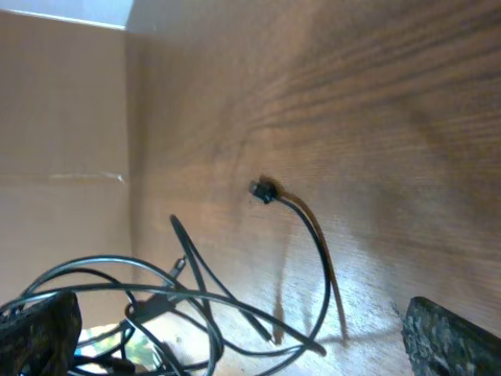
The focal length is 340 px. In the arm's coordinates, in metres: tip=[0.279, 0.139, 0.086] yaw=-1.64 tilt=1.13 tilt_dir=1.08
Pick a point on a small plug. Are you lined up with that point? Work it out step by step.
Small plug: at (263, 189)
Going straight down, the gripper lands at: (458, 265)
Error right in the image ≈ -0.155 m
Error up in the image ≈ 0.024 m
Image right, in the arm's axes = (cos(yaw), sin(yaw)) = (cos(-1.64), sin(-1.64)) = (-0.069, -0.998)
Image up, in the arm's axes = (-sin(yaw), cos(yaw)) = (0.998, -0.069)
Move = error right × image right + error up × image up = -0.155 × (-0.069, -0.998) + 0.024 × (0.998, -0.069) = (0.035, 0.153) m
Goal = tip + move = (0.279, 0.139) + (0.035, 0.153) = (0.314, 0.292) m
Distance to move = √(0.035² + 0.153²) = 0.157 m
Lined up (within 0.02 m)? 0.157 ≥ 0.02, so no
